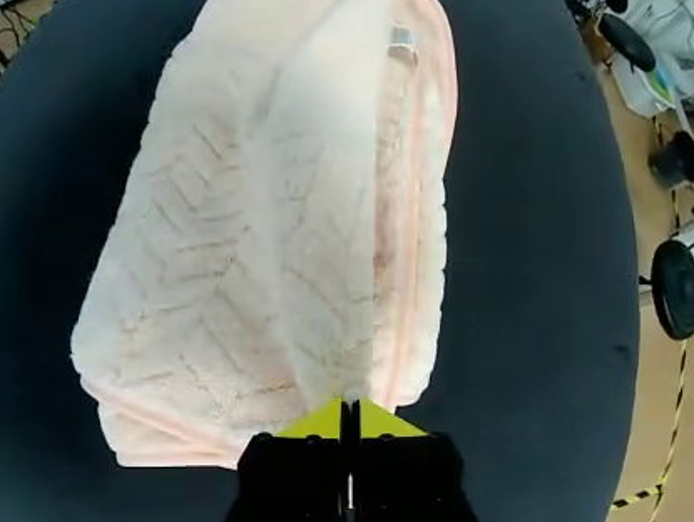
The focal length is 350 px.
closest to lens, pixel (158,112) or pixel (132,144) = pixel (158,112)
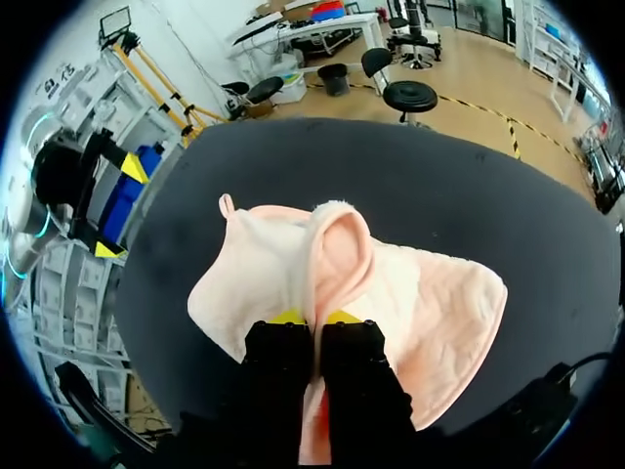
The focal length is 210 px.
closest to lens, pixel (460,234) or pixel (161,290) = pixel (460,234)
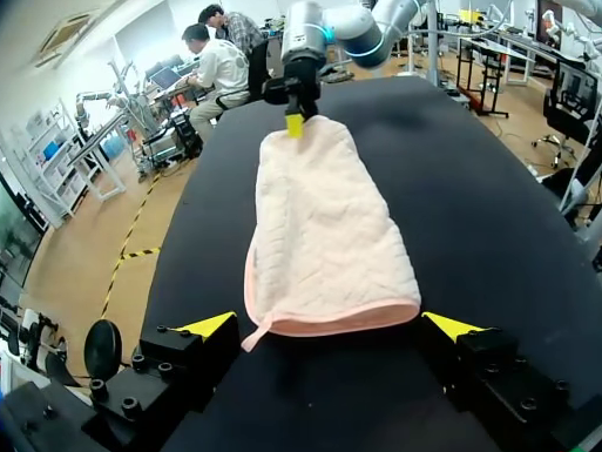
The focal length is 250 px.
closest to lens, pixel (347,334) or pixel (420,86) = pixel (347,334)
